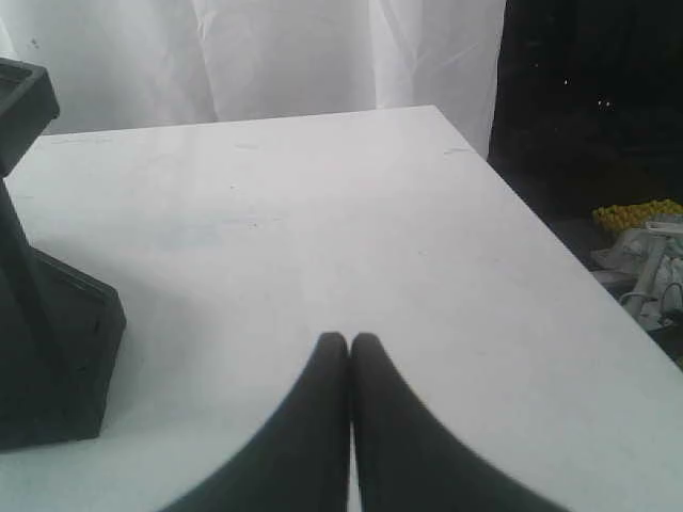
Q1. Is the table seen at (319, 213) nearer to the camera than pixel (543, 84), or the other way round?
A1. table seen at (319, 213)

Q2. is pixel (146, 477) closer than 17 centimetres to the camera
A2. No.

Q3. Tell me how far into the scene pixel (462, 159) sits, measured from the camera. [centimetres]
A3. 59.0

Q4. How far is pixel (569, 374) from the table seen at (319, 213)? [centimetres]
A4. 25.8

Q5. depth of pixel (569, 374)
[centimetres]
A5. 31.8

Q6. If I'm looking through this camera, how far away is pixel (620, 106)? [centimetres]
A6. 162.0

